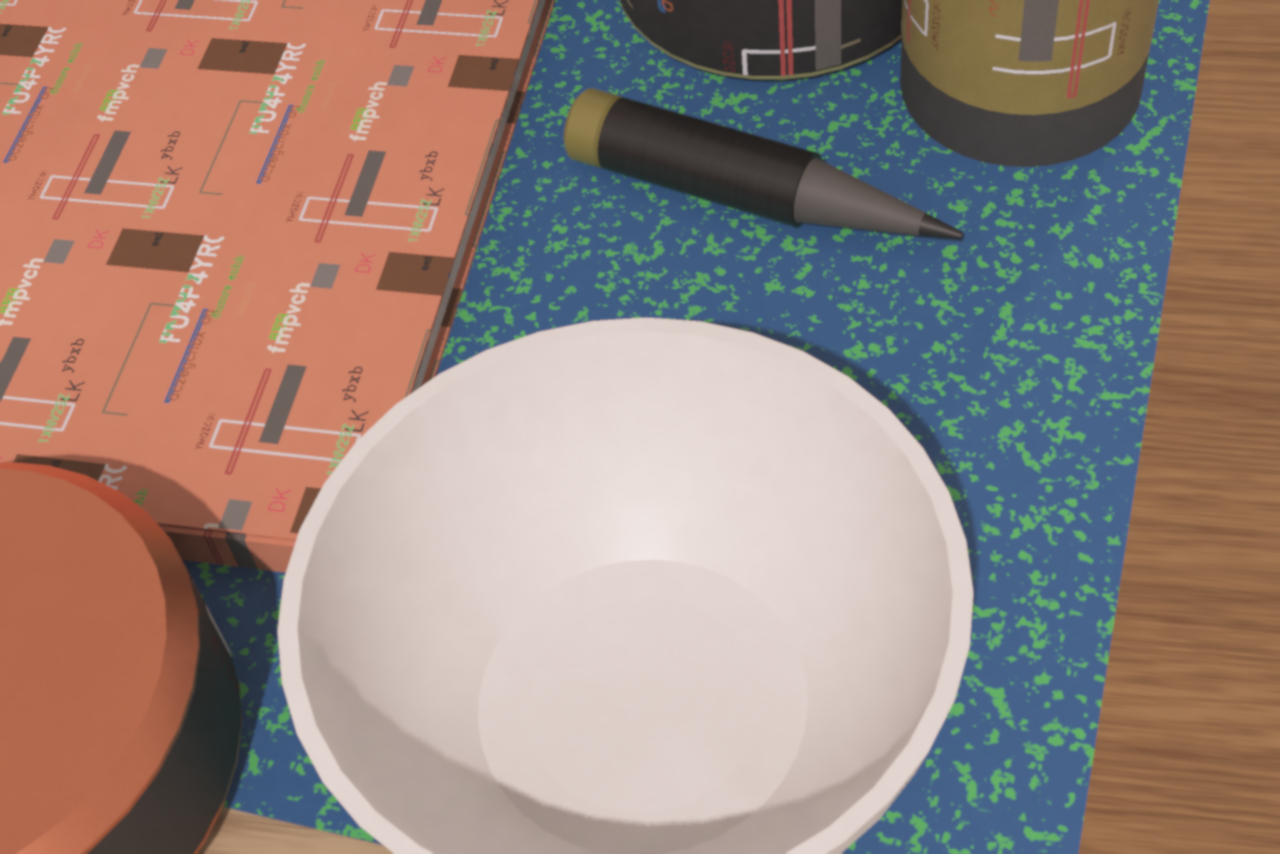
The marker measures 1.5 cm across.
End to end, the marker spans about 8.5 cm.
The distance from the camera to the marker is 37.2 cm.
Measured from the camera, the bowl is 32.6 cm away.
